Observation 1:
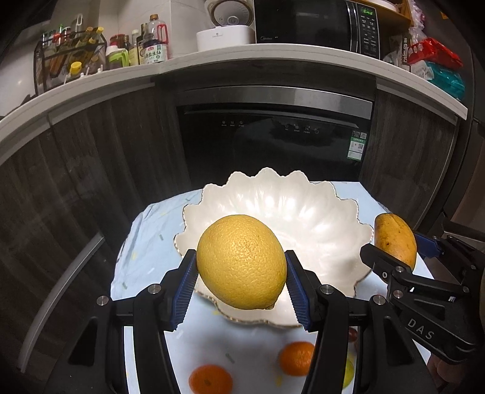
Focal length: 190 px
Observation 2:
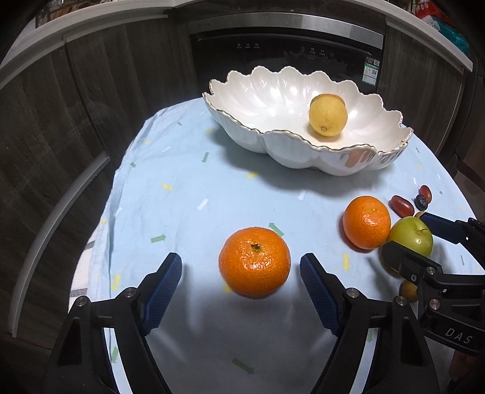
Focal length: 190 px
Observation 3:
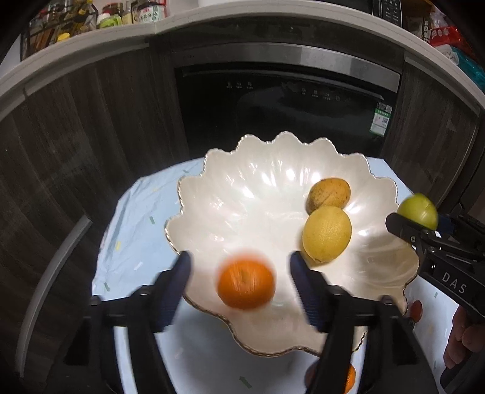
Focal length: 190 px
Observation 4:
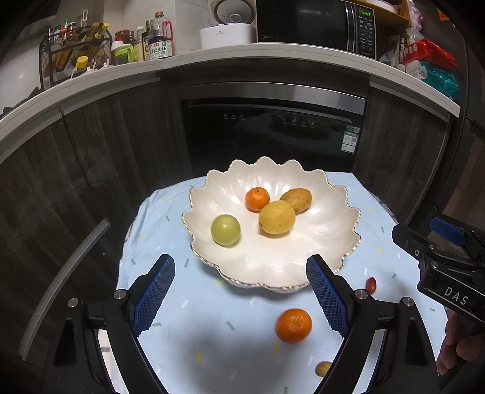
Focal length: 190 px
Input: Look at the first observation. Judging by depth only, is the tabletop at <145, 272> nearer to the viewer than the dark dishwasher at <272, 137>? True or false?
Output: True
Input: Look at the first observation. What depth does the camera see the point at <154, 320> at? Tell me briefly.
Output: Roughly 5.2 cm from the viewpoint.
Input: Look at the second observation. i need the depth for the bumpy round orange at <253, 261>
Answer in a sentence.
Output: Its depth is about 10.3 cm.
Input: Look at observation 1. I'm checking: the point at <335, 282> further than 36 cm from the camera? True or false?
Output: False
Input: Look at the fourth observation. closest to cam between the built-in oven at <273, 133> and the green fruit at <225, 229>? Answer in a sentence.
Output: The green fruit is the nearer one.
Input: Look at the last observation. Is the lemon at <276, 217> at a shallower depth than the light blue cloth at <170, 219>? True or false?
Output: True
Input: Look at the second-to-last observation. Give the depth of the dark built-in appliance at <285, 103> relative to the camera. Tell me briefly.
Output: 39.8 cm or so.
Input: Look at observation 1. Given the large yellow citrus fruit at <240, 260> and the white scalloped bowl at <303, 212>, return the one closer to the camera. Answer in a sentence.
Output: I'd say the large yellow citrus fruit.
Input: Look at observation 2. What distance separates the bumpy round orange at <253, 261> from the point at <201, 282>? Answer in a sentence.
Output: I'd say 5.0 cm.
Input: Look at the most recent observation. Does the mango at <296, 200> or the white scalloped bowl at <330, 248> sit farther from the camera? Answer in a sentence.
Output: That would be the mango.
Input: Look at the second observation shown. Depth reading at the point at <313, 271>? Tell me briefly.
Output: 9.1 cm from the camera.
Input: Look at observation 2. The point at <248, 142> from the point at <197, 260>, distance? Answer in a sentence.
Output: The distance is about 11.2 cm.
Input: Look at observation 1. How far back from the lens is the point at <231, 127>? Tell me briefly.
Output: Somewhere near 52.6 cm.
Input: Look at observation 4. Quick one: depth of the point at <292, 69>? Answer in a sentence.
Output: It's about 38.6 cm away.
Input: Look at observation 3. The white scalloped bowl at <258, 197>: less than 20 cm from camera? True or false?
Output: False
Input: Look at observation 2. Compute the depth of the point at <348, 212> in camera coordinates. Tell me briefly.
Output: Looks like 13.5 cm.
